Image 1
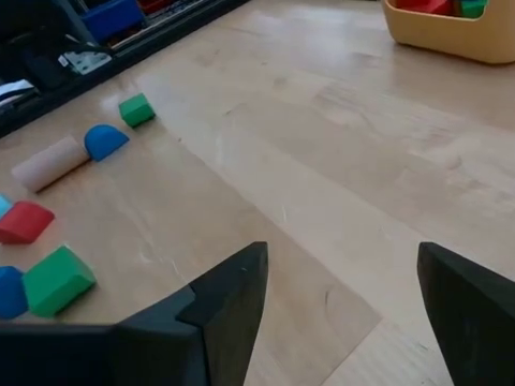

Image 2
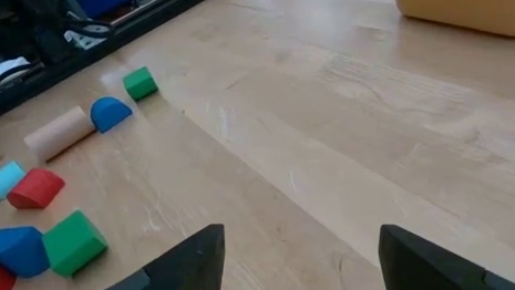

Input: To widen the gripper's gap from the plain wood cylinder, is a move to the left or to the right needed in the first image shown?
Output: right
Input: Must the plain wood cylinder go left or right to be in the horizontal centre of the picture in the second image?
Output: right
